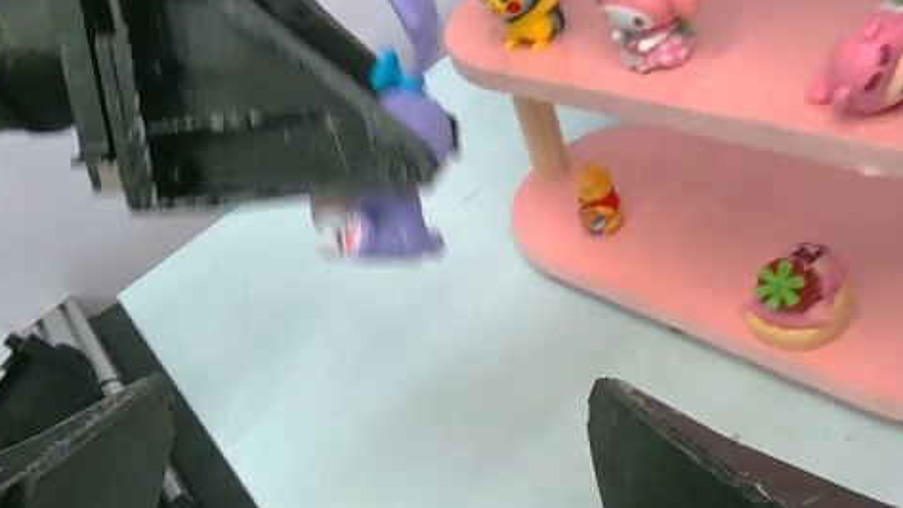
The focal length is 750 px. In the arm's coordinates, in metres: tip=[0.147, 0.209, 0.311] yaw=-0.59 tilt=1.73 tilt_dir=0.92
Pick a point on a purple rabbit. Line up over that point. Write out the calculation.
Purple rabbit: at (373, 226)
Going straight down, the gripper lands: below the image
Error right in the image ≈ -0.010 m
Error up in the image ≈ 0.087 m
Image right, in the arm's axes = (cos(yaw), sin(yaw)) = (cos(-0.59), sin(-0.59)) = (0.831, -0.556)
Image up, in the arm's axes = (-sin(yaw), cos(yaw)) = (0.556, 0.831)
Move = error right × image right + error up × image up = -0.010 × (0.831, -0.556) + 0.087 × (0.556, 0.831) = (0.040, 0.078) m
Target = tip + move = (0.147, 0.209) + (0.040, 0.078) = (0.187, 0.287) m
Distance to move = √(0.040² + 0.078²) = 0.088 m
Already lined up (within 0.02 m)? 0.088 ≥ 0.02, so no
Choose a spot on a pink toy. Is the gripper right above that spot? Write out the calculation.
Pink toy: at (892, 63)
Going straight down, the gripper lands: below the image
Error right in the image ≈ 0.177 m
Error up in the image ≈ 0.168 m
Image right, in the arm's axes = (cos(yaw), sin(yaw)) = (cos(-0.59), sin(-0.59)) = (0.831, -0.556)
Image up, in the arm's axes = (-sin(yaw), cos(yaw)) = (0.556, 0.831)
Move = error right × image right + error up × image up = 0.177 × (0.831, -0.556) + 0.168 × (0.556, 0.831) = (0.240, 0.041) m
Target = tip + move = (0.147, 0.209) + (0.240, 0.041) = (0.387, 0.250) m
Distance to move = √(0.240² + 0.041²) = 0.243 m
Lined up (within 0.02 m)? 0.243 ≥ 0.02, so no
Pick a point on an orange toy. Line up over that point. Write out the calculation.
Orange toy: at (602, 216)
Going straight down, the gripper lands: below the image
Error right in the image ≈ 0.074 m
Error up in the image ≈ 0.344 m
Image right, in the arm's axes = (cos(yaw), sin(yaw)) = (cos(-0.59), sin(-0.59)) = (0.831, -0.556)
Image up, in the arm's axes = (-sin(yaw), cos(yaw)) = (0.556, 0.831)
Move = error right × image right + error up × image up = 0.074 × (0.831, -0.556) + 0.344 × (0.556, 0.831) = (0.253, 0.245) m
Target = tip + move = (0.147, 0.209) + (0.253, 0.245) = (0.400, 0.454) m
Distance to move = √(0.253² + 0.245²) = 0.352 m
Already lined up (within 0.02 m)? 0.352 ≥ 0.02, so no
